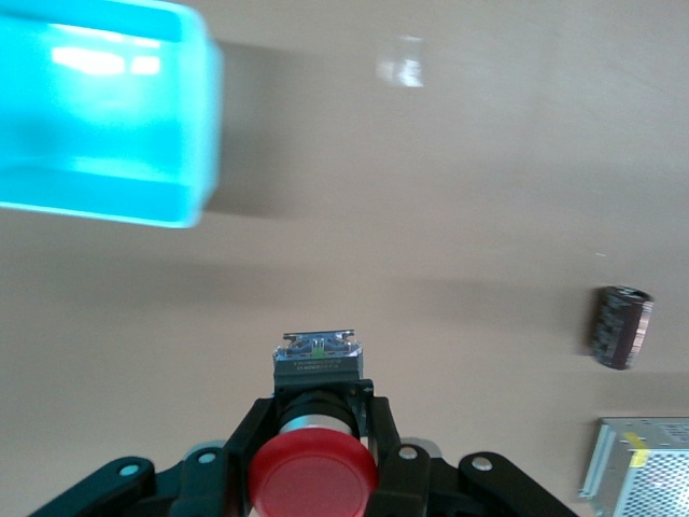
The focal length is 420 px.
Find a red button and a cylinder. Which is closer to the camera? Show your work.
Red button: pixel (314, 476), depth ≈ 11.8 cm
Cylinder: pixel (621, 326), depth ≈ 31.5 cm
Compare the depths: 11.8 < 31.5
Answer: red button
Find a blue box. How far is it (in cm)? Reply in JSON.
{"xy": [103, 120], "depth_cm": 27.1}
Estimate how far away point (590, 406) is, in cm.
37.2
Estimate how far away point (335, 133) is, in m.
0.28
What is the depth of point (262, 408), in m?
0.15
